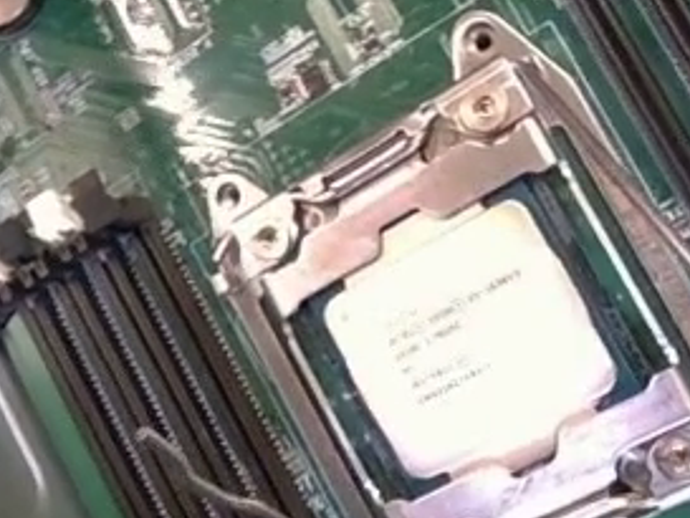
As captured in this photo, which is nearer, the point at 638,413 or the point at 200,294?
the point at 638,413

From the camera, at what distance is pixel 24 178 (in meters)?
0.213

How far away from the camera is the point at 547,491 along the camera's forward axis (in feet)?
0.588

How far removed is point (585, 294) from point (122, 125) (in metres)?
0.098

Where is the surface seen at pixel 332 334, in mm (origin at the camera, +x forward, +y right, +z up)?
(188, -3, -14)

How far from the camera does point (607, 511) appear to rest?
178mm

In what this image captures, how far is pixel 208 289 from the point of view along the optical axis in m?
0.201

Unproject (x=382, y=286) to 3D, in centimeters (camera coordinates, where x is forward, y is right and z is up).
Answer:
(18.5, 0.7, -0.5)

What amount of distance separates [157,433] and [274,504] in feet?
0.093

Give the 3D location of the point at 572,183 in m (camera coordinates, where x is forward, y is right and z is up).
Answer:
(0.180, 0.039, 0.013)

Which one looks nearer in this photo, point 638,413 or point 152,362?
point 638,413

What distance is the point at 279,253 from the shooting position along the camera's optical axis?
0.191 meters

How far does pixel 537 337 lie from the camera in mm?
179

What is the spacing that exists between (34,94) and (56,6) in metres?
0.019

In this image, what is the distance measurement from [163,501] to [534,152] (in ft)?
0.334

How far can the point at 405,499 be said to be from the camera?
18.6 centimetres

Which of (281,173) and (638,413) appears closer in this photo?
(638,413)

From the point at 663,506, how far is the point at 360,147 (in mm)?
84

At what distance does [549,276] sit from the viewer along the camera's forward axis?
178 millimetres

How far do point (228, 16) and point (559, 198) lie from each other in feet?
0.242

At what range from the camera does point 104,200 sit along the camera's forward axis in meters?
0.191
